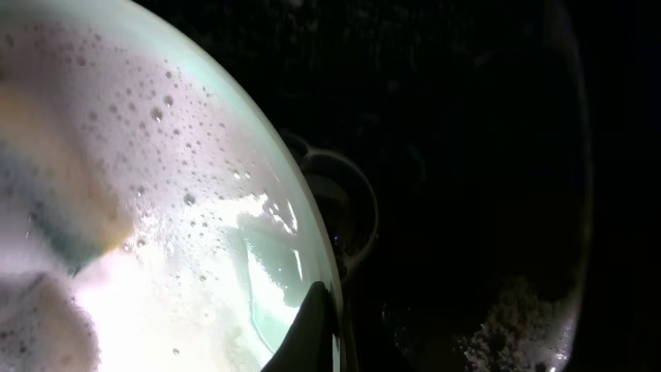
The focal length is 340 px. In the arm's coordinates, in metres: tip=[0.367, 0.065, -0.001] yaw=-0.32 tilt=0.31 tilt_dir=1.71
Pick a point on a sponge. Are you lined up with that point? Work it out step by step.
Sponge: pixel (81, 220)
Spot straight below the gripper: (329, 296)
Error right in the picture: about -0.083 m
Error up in the picture: about 0.020 m
Picture right, in the arm's axes = (cos(yaw), sin(yaw)) = (cos(-0.32), sin(-0.32)) = (0.949, -0.315)
Picture up, in the arm's axes = (-sin(yaw), cos(yaw)) = (0.315, 0.949)
Move = error right * picture right + error up * picture up = -0.083 * (0.949, -0.315) + 0.020 * (0.315, 0.949) = (-0.072, 0.045) m
New position = tip + move = (0.367, 0.065) + (-0.072, 0.045) = (0.295, 0.110) m
Distance to move = sqrt((-0.072)^2 + 0.045^2) = 0.085 m
Lined up (within 0.02 m)? 0.085 >= 0.02, so no
